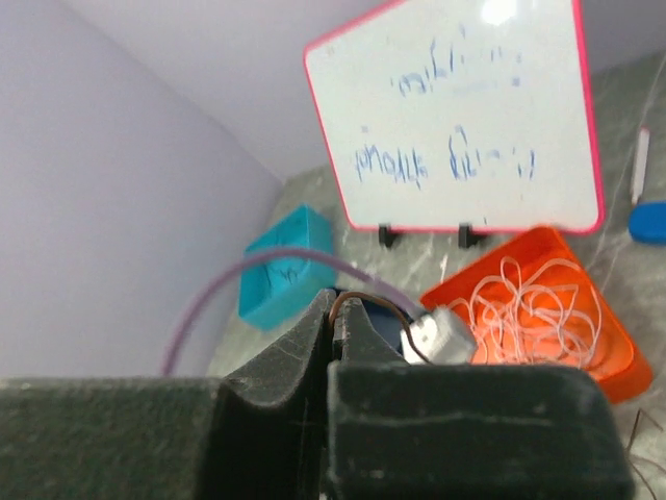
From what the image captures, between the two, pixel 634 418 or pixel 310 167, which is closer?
pixel 634 418

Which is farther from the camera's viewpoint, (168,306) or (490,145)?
(168,306)

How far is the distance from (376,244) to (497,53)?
36.0 centimetres

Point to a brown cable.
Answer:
[380, 301]

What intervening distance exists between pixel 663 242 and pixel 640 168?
4.04 inches

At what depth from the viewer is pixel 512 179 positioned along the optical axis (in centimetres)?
50.4

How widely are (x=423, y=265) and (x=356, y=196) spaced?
162 mm

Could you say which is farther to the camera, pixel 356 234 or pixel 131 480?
pixel 356 234

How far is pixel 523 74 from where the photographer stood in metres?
0.449

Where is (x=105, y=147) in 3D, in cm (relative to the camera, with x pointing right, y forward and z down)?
(-41.4, 84.2, -18.7)

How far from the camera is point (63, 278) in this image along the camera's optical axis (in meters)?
0.768

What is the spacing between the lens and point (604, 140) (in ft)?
1.792

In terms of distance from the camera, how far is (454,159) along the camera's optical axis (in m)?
0.556

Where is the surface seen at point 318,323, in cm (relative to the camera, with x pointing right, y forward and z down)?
(-0.3, 11.0, 1.8)

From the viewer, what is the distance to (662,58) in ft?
1.791

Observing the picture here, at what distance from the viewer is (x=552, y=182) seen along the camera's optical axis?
1.538 feet

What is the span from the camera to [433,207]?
0.612m

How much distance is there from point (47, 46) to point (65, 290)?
419 mm
